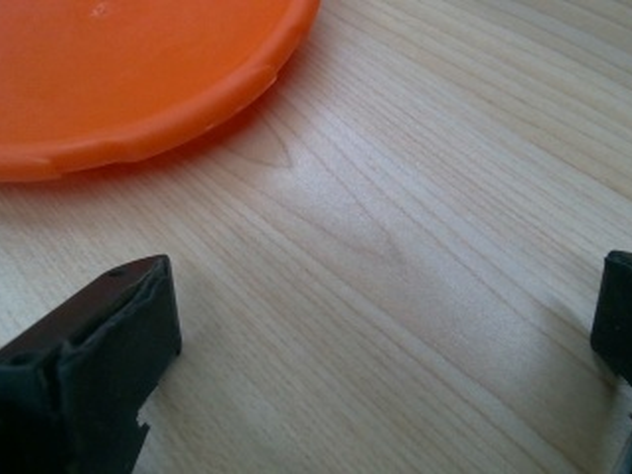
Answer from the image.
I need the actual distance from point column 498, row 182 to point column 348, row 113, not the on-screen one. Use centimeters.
About 4.8 cm
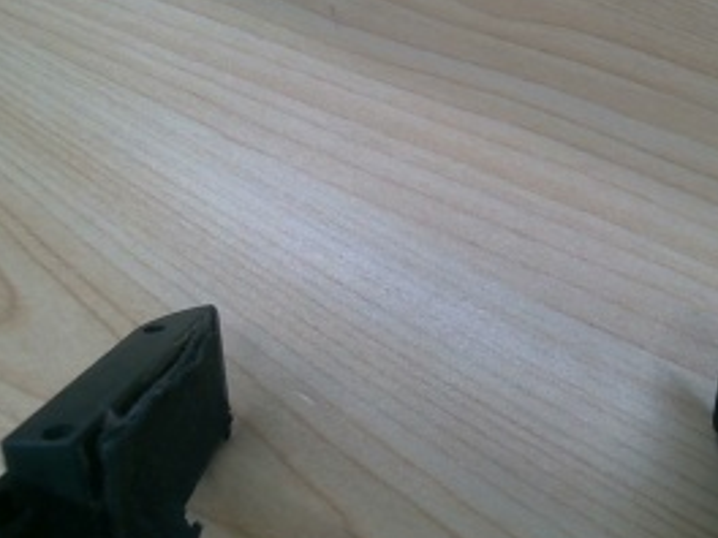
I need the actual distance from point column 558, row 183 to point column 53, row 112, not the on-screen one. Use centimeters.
About 11.5 cm
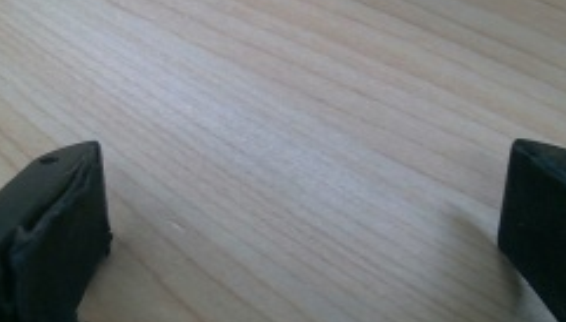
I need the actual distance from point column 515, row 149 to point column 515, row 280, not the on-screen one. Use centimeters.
About 3.3 cm
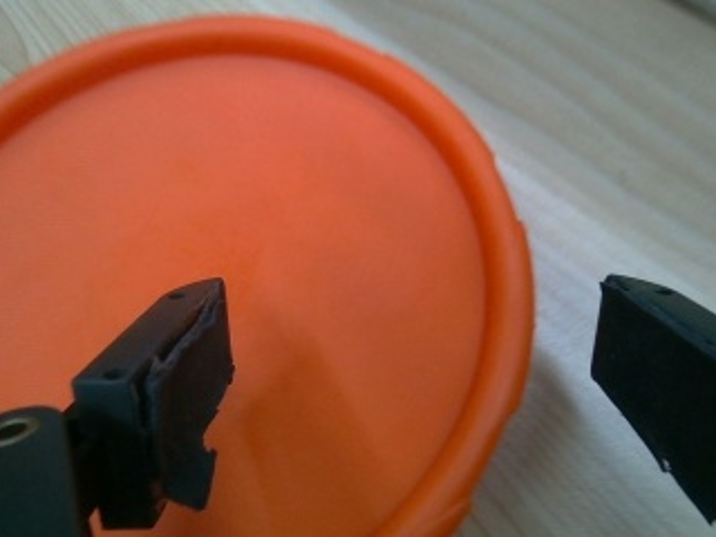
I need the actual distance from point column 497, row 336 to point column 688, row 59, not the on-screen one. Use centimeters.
About 12.1 cm
